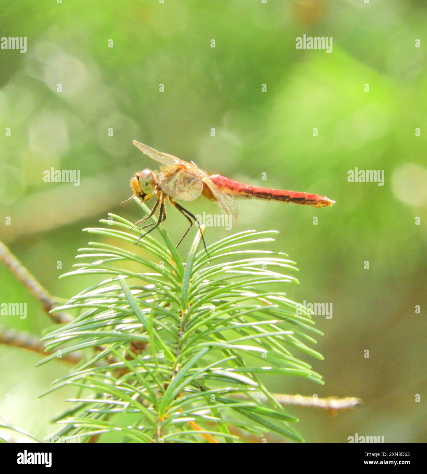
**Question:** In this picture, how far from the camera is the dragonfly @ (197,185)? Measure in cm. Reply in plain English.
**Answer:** The dragonfly @ (197,185) is at a depth of 11.9 cm.

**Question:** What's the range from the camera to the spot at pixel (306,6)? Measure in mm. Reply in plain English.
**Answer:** In this image, the depth of the spot at pixel (306,6) is roughly 157 mm.

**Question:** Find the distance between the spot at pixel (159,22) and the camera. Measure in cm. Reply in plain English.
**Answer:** Along the camera's viewing axis, the spot at pixel (159,22) is 15.4 cm out.

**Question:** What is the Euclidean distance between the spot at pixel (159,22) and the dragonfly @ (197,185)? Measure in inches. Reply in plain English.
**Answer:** The 3D distance between the spot at pixel (159,22) and the dragonfly @ (197,185) comes to 2.1 in.

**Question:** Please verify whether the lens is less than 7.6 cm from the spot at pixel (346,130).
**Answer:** nope

